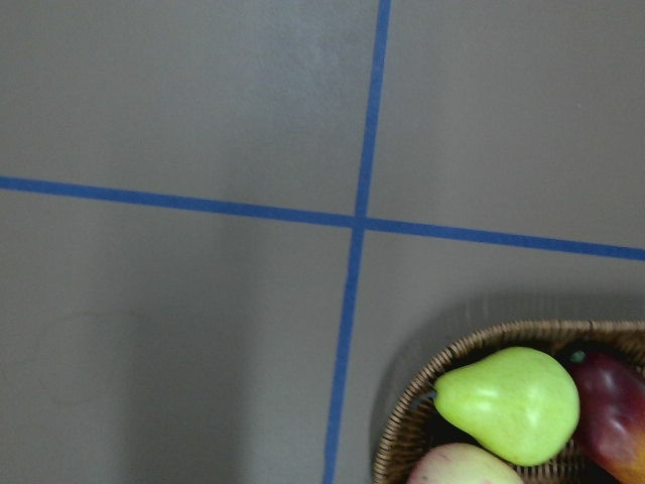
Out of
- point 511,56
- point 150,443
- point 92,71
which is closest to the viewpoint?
point 150,443

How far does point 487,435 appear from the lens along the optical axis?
12.39 inches

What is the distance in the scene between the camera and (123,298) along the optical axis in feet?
1.168

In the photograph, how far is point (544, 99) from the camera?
39.4cm

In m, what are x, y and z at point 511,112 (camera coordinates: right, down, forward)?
(0.159, -0.108, 0.391)

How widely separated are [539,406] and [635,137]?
0.252 meters

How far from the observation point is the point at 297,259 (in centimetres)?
36.7

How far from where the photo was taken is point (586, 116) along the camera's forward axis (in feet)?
1.297

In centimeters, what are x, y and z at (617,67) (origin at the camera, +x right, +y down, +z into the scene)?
(25.6, -15.1, 40.2)

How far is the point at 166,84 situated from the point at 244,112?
0.066 meters

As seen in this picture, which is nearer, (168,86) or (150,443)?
(150,443)

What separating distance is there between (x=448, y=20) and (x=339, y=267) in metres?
0.231

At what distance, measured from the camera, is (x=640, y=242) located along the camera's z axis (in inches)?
15.25

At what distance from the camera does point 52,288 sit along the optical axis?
353mm

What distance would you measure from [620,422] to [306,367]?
0.725 ft

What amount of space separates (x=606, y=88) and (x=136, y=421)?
47.0 centimetres

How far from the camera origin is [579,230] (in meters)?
0.385

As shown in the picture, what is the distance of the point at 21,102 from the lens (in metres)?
0.366

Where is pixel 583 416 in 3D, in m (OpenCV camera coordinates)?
(0.185, 0.125, 0.329)

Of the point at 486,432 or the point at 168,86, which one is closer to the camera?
the point at 486,432

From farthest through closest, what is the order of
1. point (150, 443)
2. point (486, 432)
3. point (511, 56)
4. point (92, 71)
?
point (511, 56) → point (92, 71) → point (150, 443) → point (486, 432)

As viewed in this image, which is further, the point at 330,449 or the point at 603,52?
the point at 603,52

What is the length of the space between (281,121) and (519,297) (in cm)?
24.0
